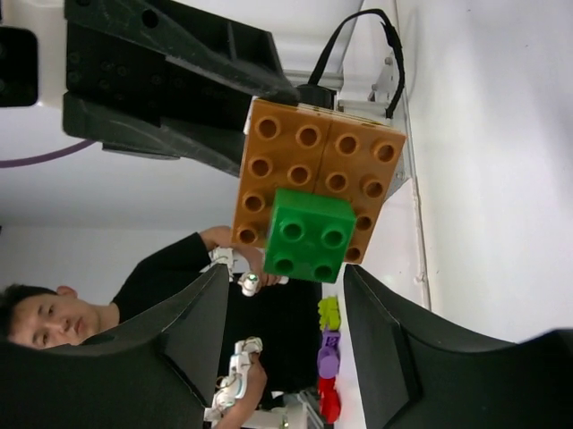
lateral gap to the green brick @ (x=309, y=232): Right by 0.9 centimetres.
